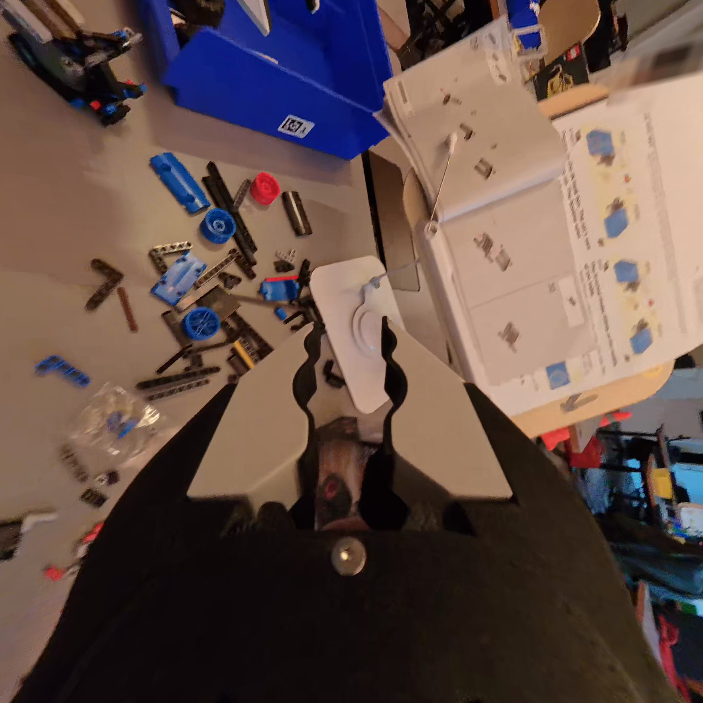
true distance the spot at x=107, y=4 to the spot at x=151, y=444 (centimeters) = 42
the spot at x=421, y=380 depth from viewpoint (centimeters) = 9
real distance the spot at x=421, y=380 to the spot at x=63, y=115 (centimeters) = 37
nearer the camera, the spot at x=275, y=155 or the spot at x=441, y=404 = spot at x=441, y=404
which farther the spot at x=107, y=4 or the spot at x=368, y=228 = spot at x=368, y=228
